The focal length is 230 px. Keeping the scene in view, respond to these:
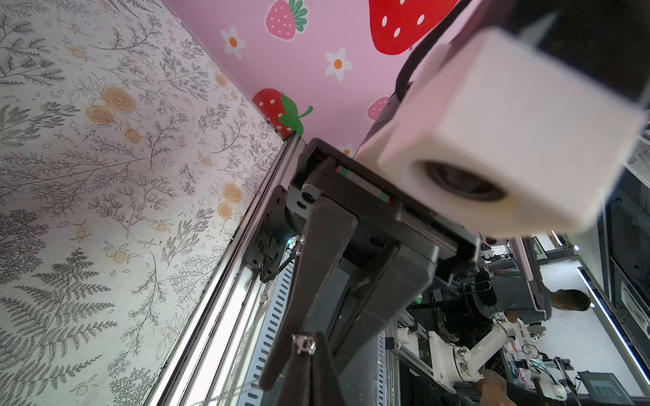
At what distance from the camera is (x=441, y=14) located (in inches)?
17.52

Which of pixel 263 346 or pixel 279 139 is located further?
pixel 279 139

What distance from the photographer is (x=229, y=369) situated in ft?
1.06

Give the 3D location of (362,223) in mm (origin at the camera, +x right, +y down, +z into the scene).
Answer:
(22, 6, 111)

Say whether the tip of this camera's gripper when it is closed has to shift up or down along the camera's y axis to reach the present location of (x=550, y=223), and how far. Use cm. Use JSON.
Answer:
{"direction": "up", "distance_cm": 4.8}

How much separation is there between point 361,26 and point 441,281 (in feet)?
1.76

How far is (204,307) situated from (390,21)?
60.0cm

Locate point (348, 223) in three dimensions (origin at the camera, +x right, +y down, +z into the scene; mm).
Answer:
(15, 6, 107)

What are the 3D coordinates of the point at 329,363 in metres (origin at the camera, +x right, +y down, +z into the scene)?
(0.004, 0.047, 0.074)

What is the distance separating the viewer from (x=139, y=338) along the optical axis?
0.27m

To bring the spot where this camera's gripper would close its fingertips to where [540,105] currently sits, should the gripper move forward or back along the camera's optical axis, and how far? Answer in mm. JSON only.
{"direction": "back", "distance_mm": 54}

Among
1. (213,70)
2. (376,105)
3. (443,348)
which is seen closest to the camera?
(213,70)

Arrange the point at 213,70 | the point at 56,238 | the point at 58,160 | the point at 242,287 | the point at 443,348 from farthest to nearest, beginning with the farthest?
the point at 443,348 → the point at 213,70 → the point at 242,287 → the point at 58,160 → the point at 56,238

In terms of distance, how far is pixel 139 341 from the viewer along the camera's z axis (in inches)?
10.38

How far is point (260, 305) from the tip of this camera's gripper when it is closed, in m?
0.33

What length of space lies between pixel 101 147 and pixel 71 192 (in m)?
0.07

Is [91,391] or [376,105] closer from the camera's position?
[91,391]

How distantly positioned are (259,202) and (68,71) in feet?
1.02

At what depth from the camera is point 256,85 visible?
1.932ft

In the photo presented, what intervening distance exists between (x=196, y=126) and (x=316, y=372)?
1.491ft

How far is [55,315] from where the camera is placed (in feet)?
0.73

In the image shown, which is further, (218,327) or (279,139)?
(279,139)

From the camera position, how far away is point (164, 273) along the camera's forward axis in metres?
0.30

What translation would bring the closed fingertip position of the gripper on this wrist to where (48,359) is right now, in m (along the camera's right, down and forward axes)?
(-0.253, 0.081, 0.117)

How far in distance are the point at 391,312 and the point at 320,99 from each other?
1.886ft

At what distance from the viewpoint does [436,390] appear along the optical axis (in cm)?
77.3

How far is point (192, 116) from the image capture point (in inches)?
16.46
